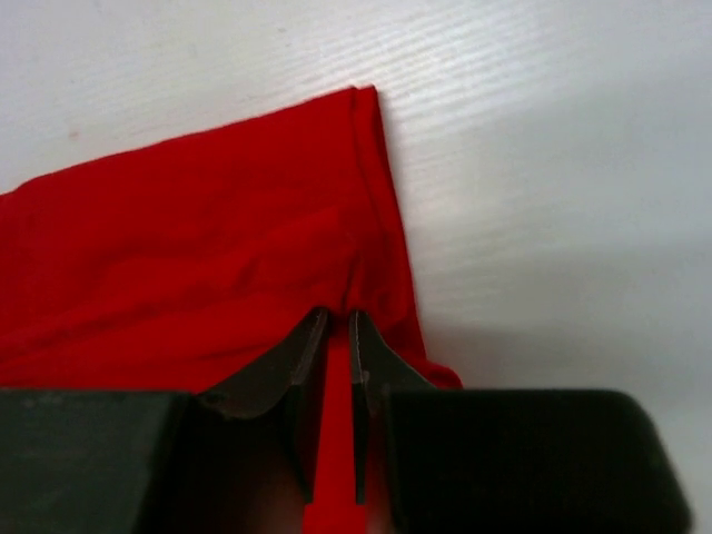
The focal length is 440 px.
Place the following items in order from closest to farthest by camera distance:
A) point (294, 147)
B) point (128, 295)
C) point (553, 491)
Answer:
1. point (553, 491)
2. point (294, 147)
3. point (128, 295)

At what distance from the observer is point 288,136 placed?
169 mm

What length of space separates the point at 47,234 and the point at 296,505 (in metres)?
0.193

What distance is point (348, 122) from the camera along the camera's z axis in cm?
16.2

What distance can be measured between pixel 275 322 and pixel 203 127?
0.090 meters

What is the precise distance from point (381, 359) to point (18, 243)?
210mm

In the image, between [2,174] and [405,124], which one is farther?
[2,174]

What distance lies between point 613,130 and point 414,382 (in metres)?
0.117

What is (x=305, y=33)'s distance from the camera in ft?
0.549

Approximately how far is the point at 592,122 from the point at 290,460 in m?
0.141

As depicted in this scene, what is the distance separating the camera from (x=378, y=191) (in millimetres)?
162

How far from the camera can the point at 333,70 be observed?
0.548 ft

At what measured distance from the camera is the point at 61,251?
20.4 centimetres

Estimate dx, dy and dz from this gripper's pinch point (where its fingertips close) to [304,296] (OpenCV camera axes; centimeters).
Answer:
(-1.4, -0.8, 2.3)

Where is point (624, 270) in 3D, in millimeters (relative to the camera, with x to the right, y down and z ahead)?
(93, -1, 150)

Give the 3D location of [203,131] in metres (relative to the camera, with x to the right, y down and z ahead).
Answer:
(-0.064, -0.059, 0.180)

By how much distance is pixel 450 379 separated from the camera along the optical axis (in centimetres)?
16.8

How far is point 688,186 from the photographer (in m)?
0.140

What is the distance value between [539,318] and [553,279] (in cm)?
1.5

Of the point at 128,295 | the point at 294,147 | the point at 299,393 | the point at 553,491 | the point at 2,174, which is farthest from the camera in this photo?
the point at 2,174

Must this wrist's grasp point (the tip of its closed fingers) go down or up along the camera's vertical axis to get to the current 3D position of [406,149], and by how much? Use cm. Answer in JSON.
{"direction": "up", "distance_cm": 6.3}

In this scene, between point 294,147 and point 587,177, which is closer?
point 587,177

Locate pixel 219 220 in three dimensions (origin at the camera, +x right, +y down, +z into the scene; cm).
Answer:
(-5.7, -2.2, 18.0)

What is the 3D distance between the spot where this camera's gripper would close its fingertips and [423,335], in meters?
0.043

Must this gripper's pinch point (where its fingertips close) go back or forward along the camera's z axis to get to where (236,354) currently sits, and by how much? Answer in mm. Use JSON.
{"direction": "forward", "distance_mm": 35}

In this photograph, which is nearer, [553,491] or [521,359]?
[553,491]

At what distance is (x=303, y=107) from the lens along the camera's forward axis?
0.169 m
